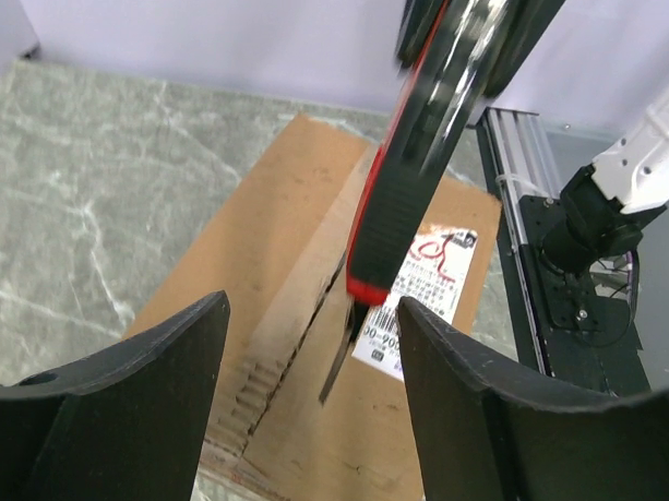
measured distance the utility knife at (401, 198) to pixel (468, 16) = 4.6 cm
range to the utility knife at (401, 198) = 11.4 cm
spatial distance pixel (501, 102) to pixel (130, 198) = 59.0 cm
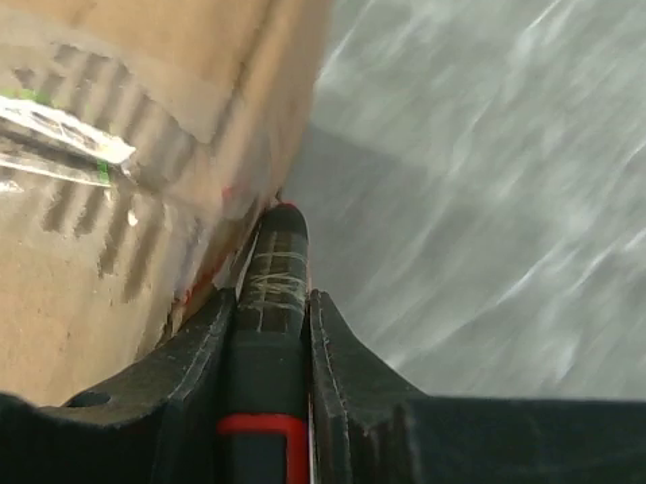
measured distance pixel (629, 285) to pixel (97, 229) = 31.8 cm
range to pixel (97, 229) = 13.0 cm
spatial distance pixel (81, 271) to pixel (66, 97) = 4.6 cm
